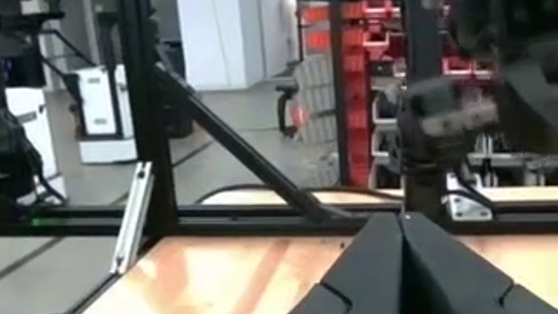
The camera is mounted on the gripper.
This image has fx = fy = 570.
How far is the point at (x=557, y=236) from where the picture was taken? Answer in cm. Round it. About 65 cm.
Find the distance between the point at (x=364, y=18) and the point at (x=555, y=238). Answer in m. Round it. About 1.82 m.
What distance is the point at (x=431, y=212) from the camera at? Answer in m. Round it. About 0.69 m.
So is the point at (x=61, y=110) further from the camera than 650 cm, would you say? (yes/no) No.
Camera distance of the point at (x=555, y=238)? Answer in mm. About 643 mm.
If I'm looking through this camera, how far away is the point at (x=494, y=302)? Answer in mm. About 66 mm.
